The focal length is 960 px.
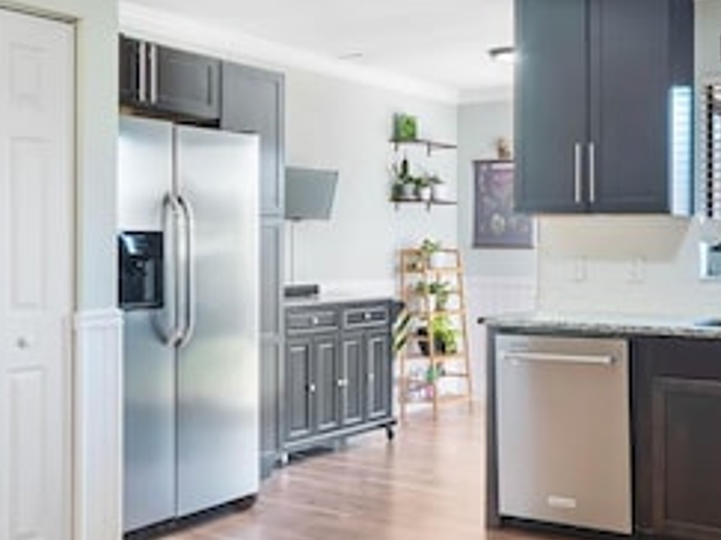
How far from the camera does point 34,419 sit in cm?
346

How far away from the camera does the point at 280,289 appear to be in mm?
5172

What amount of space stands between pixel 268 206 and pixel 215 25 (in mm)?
1246

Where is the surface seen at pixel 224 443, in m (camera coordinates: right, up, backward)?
(-0.60, -0.79, -4.49)

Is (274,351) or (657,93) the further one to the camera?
(274,351)

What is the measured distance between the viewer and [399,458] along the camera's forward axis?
5.60 meters

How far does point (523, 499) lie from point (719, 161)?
171cm

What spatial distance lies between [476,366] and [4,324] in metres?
5.02

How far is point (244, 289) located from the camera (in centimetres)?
461

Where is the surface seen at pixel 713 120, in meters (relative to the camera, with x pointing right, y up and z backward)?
(1.57, 0.67, -4.11)

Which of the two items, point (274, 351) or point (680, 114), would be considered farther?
point (274, 351)

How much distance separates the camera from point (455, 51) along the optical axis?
241 inches

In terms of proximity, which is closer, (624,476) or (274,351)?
(624,476)

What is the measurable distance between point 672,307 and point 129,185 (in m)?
2.38

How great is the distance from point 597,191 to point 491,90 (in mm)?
3691

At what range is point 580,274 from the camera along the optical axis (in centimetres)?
444

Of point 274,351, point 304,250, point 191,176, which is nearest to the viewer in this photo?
point 191,176

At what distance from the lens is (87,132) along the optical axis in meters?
3.58

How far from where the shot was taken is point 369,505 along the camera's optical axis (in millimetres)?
4593

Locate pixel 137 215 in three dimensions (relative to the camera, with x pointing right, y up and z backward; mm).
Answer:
(-898, 227, -4119)

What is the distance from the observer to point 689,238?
4.13 m

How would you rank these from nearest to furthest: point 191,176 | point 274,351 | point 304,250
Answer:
point 191,176 < point 274,351 < point 304,250

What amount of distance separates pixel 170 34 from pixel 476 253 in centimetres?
322
